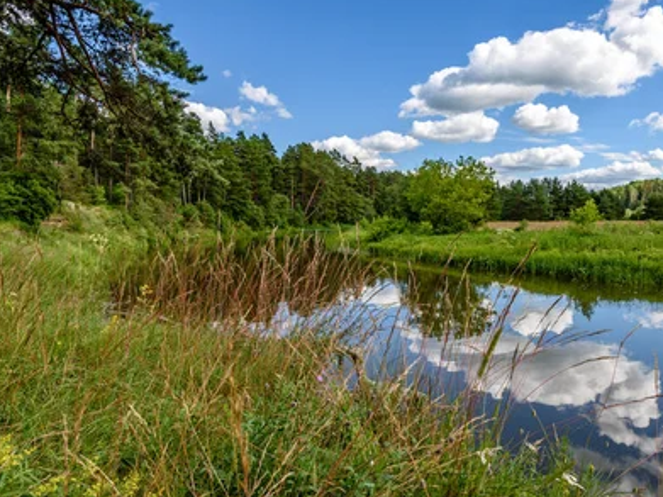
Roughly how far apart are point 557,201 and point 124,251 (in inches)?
2918

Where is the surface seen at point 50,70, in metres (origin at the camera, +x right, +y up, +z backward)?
(-3.55, 2.30, -5.88)

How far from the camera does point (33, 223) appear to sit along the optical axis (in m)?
19.0

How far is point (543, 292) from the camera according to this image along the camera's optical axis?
1275 cm

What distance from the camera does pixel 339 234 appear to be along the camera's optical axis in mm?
2703

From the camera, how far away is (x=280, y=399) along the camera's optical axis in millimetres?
2222

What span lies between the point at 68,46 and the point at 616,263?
56.0 ft

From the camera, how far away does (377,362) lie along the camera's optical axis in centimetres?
309

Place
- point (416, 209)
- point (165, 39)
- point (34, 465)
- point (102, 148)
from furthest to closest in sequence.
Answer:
point (416, 209) → point (102, 148) → point (165, 39) → point (34, 465)

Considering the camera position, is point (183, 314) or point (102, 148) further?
point (102, 148)

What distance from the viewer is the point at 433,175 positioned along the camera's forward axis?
4056 cm

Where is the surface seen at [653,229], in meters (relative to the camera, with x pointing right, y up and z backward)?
(18.59, 1.06, -21.34)

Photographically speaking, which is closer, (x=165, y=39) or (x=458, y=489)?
(x=458, y=489)

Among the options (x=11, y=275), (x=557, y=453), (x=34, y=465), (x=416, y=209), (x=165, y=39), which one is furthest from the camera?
(x=416, y=209)

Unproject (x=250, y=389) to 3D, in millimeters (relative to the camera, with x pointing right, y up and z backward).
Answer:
(-456, -835, -2532)

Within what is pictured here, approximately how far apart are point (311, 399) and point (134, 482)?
92cm

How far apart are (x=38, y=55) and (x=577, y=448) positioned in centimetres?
770

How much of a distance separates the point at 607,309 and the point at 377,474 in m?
11.2

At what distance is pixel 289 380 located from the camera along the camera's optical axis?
8.47ft

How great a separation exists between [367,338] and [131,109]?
4657mm

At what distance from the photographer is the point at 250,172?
4567cm

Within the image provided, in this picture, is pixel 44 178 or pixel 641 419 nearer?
pixel 641 419

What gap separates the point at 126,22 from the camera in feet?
17.7
